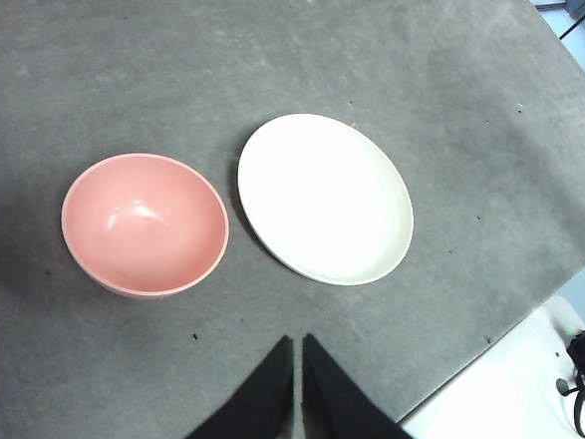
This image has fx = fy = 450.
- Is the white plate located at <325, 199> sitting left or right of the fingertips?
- Right
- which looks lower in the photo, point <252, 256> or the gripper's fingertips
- The gripper's fingertips
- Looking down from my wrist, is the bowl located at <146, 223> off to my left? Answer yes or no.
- Yes
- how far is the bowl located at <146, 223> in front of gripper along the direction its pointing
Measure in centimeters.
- Roughly 27.3 centimeters
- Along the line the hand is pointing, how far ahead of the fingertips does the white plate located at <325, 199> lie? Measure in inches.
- Roughly 14.5 inches
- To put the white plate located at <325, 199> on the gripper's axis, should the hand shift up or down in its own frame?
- Down
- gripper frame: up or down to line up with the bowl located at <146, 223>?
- Down
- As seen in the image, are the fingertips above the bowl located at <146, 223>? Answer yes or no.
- No
